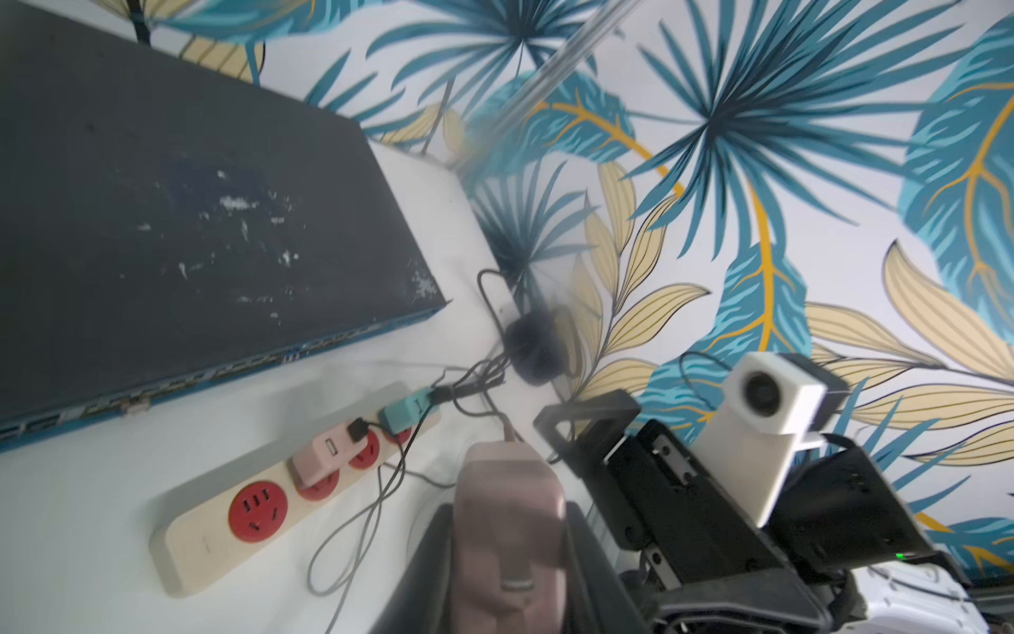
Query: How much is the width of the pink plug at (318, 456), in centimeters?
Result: about 2.8cm
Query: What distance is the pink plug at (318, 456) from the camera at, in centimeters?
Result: about 25.4cm
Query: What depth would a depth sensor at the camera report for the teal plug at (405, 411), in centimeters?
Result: about 33.1cm
